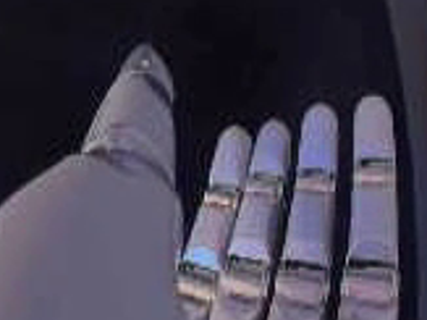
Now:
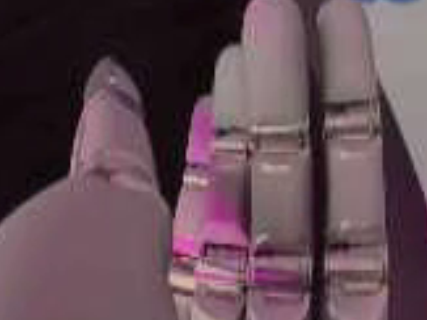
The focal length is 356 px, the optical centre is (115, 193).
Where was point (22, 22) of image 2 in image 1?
out of view
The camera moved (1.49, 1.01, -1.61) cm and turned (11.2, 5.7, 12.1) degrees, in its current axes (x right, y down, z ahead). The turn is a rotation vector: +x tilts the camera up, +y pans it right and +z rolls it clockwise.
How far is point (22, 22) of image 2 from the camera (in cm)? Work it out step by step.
In image 1: out of view, so can't triangulate
Depth by eye ≈ 81.1 cm
